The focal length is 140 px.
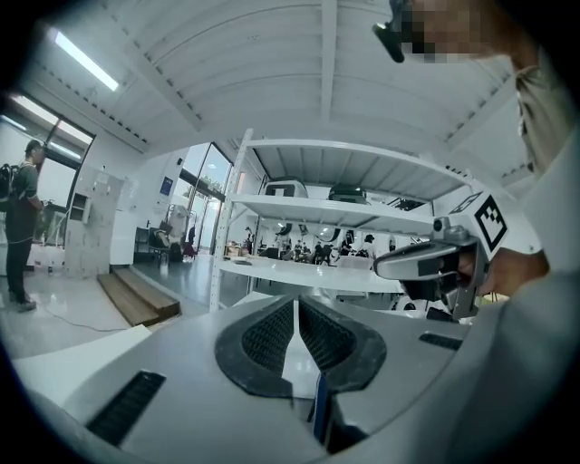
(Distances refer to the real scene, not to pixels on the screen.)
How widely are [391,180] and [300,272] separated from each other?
118.1 cm

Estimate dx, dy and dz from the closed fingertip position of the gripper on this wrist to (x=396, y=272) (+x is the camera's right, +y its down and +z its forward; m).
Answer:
(0.128, 0.002, 0.043)

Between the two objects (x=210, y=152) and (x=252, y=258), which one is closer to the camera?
(x=252, y=258)

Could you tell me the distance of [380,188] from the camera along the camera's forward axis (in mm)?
1294

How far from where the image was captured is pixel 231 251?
17.612 feet

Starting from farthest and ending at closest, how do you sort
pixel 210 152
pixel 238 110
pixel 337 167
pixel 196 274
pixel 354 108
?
pixel 210 152 → pixel 196 274 → pixel 238 110 → pixel 354 108 → pixel 337 167

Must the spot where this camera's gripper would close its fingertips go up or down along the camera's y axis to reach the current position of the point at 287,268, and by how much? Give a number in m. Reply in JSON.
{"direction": "down", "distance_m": 0.202}

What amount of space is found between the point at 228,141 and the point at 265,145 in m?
5.703

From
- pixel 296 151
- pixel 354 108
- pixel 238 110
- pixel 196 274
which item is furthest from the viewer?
pixel 196 274

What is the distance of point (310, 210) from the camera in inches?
38.27

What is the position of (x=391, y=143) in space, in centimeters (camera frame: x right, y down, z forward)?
(129.3, -115.1, 139.9)

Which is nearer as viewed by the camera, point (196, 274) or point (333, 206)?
point (333, 206)

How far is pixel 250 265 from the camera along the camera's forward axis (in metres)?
0.803

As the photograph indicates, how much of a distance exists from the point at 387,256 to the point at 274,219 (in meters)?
1.274

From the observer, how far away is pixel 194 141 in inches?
70.98

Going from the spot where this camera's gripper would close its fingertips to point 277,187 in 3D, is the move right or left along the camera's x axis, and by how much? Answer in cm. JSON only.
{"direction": "left", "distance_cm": 13.0}

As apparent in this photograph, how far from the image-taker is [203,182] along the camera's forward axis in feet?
14.827

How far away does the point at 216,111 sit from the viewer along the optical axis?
58.93 inches

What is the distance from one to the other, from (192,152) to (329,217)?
16.890 ft

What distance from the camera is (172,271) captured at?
2393 millimetres

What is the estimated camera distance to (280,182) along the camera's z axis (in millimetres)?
1014

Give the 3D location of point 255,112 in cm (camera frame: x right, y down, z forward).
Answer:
(-55.1, -168.6, 156.2)

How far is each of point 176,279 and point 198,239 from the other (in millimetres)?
3109

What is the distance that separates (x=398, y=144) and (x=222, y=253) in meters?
2.321

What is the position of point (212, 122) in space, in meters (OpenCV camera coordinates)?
(-1.315, -1.753, 1.688)

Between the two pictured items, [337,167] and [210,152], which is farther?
[210,152]

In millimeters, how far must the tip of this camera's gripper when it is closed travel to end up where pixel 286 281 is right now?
643
